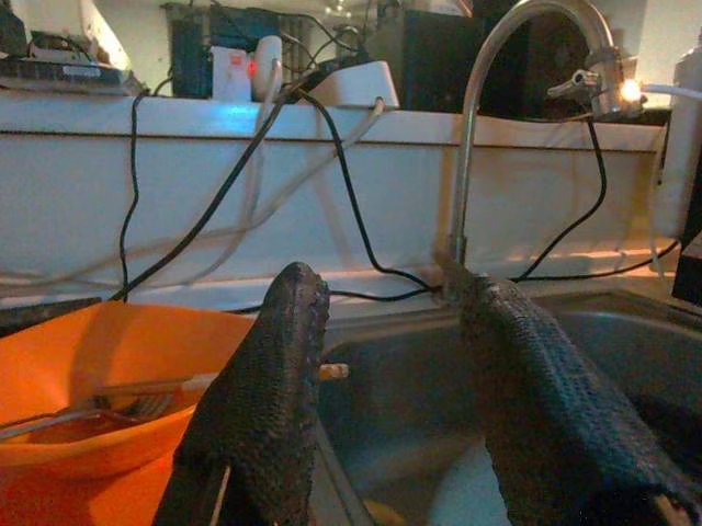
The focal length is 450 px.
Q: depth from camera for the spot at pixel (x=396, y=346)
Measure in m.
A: 0.518 metres
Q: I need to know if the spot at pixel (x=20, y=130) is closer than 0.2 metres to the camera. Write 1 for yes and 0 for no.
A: 0
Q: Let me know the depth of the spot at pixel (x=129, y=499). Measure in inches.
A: 9.9 inches
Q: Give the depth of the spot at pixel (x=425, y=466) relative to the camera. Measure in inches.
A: 20.8 inches
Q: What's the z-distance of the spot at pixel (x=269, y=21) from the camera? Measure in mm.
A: 514 millimetres
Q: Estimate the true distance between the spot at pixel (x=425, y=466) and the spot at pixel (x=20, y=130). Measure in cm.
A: 55.5 centimetres
